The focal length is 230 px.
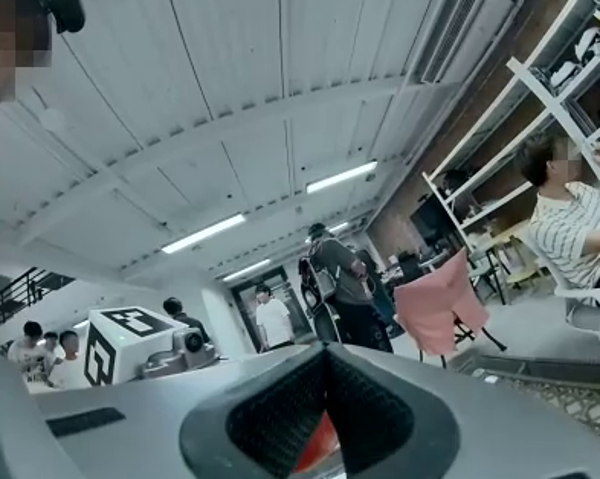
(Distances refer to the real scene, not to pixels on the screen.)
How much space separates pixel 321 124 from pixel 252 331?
4513mm

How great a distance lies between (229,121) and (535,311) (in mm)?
3366

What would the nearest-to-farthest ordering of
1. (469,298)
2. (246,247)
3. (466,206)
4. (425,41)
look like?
(469,298)
(425,41)
(466,206)
(246,247)

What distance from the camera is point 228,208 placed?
11.784 feet

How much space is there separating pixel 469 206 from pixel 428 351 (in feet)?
7.525

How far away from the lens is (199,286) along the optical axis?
186.86 inches

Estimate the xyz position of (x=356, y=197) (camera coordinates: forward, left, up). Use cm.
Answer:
(488.5, -123.5, 92.4)

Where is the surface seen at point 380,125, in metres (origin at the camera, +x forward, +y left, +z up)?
(3.124, -1.207, 1.739)

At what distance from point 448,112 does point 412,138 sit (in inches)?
38.48

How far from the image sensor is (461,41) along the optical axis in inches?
64.46

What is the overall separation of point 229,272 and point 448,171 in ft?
15.968

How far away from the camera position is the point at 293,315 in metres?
5.060

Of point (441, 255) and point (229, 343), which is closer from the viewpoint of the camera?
point (441, 255)

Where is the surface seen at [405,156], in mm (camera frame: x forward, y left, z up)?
(4168, -2108, 1687)

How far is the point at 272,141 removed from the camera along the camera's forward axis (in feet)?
8.748

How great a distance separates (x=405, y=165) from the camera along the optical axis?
13.760 ft

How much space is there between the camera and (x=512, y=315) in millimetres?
1638

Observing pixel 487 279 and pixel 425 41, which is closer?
pixel 425 41

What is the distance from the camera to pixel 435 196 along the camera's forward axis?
11.237 ft

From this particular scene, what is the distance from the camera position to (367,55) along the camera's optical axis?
1.922 metres

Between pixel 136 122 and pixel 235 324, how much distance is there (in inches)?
183.28

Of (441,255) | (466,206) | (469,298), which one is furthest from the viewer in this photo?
(441,255)

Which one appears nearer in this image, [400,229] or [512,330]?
[512,330]
